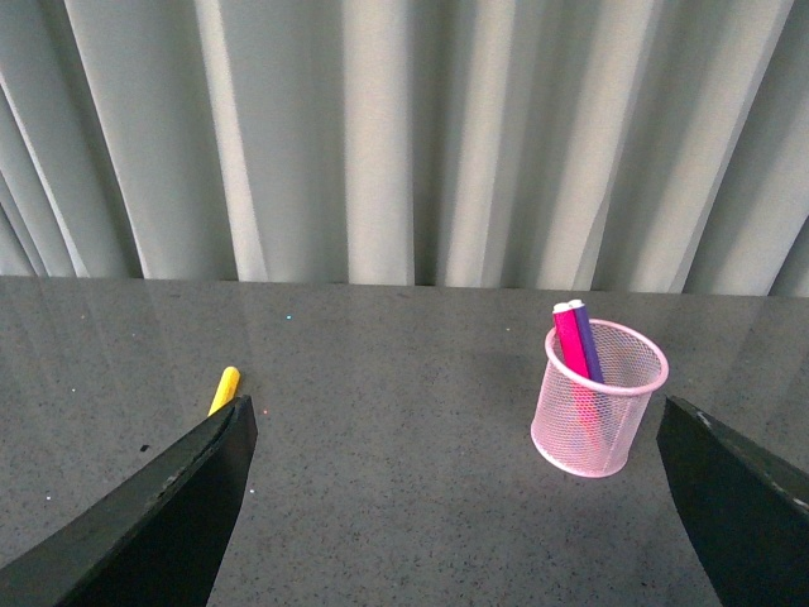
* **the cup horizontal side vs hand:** right
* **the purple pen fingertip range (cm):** 30.5
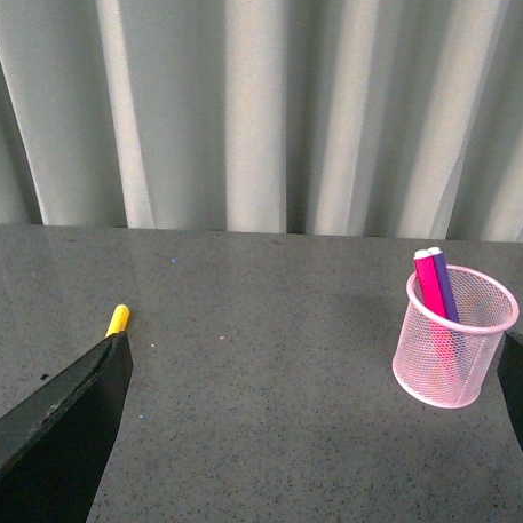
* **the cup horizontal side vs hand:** right
